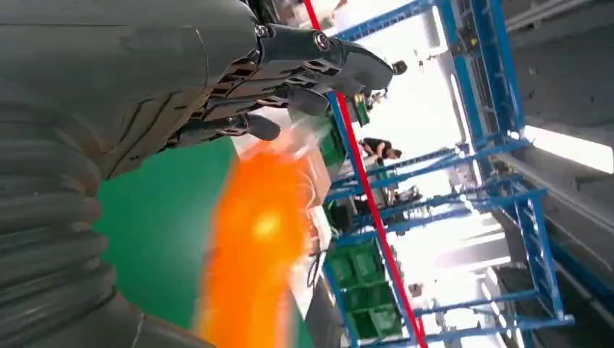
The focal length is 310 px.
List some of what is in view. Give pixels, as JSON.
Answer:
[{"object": "bottle", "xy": [261, 239]}]

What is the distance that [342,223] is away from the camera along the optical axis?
2527 millimetres
